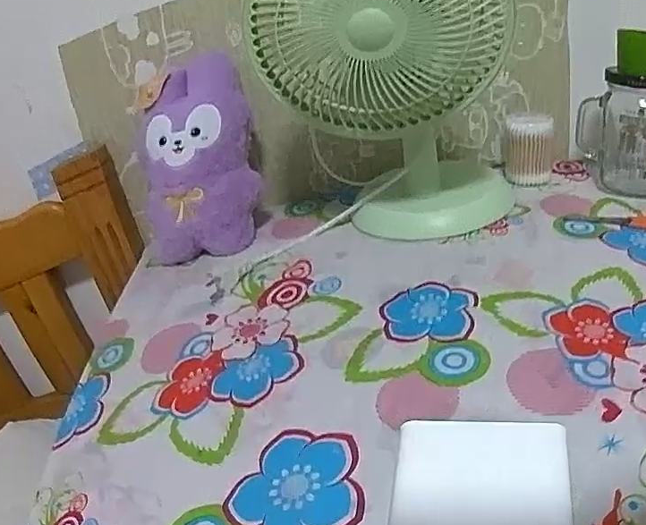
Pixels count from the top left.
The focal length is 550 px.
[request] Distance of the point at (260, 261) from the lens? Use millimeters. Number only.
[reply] 560
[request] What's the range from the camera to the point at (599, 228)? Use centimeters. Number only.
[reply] 48.0
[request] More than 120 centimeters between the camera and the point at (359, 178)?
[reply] no
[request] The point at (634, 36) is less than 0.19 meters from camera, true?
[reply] no
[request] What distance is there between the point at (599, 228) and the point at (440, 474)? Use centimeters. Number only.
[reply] 44.9
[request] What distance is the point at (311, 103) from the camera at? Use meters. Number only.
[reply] 0.459
